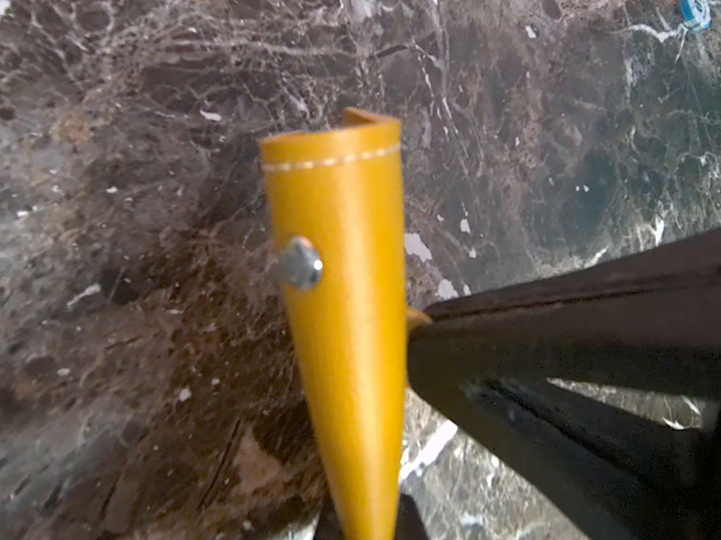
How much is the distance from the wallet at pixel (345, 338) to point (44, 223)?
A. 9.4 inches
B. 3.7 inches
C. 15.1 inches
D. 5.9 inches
B.
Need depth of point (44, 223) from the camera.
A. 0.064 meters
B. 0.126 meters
B.
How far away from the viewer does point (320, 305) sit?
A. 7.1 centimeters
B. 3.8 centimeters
A.
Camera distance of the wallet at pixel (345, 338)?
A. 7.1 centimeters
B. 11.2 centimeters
A.
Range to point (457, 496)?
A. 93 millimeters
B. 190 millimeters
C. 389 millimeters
B.
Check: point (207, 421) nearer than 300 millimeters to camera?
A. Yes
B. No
A.
